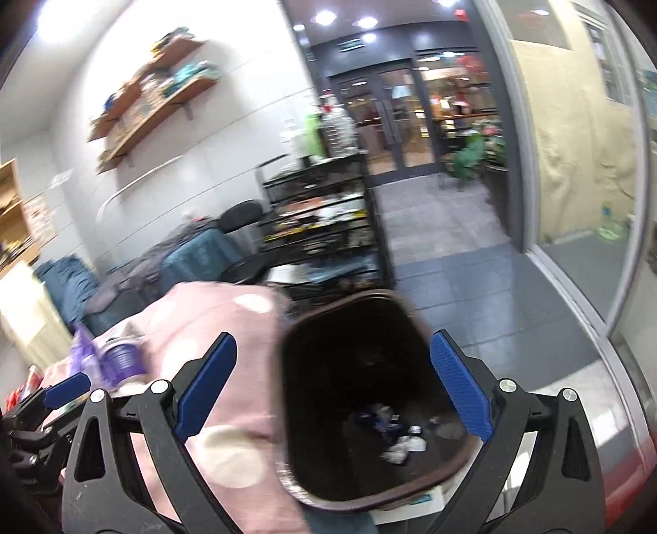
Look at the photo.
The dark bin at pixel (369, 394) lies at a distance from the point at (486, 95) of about 464.4 cm.
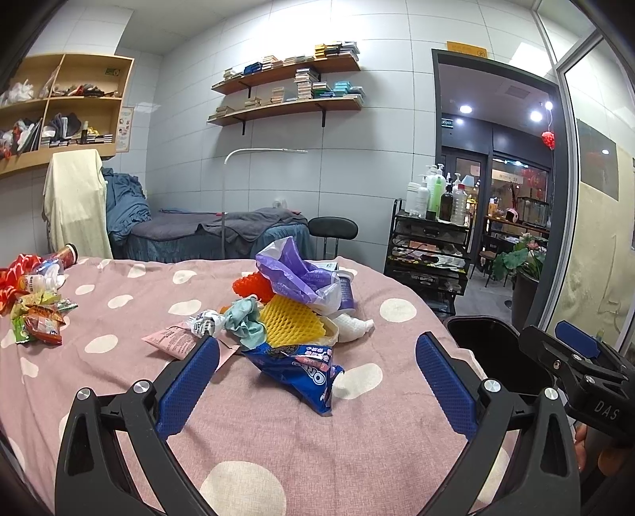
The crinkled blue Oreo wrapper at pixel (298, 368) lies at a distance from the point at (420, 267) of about 74.0 cm.
